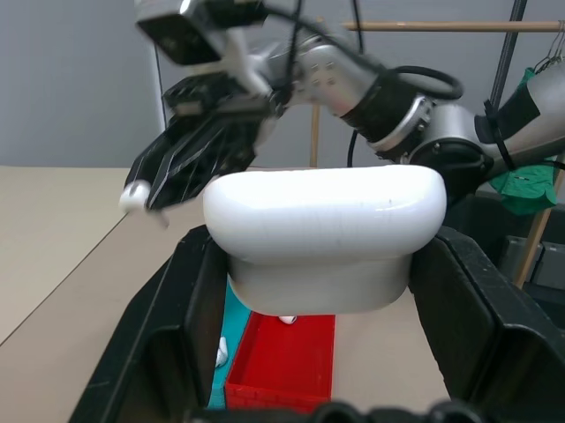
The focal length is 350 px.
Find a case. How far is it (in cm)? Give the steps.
Pixel: (324, 227)
Opposite edges: (219, 246), (434, 236)
Size in pixels = √((434 - 219)² + (246 - 236)²) = 215 px
Actual size ≈ 4.8 cm
Distance from the camera = focal length × actual size / size in pixels = 350 × 4.8 / 215 = 7.8 cm
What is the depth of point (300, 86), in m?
0.276
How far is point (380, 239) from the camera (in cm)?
7.4
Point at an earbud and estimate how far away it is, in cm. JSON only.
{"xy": [134, 196], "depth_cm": 15.5}
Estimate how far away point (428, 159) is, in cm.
29.4
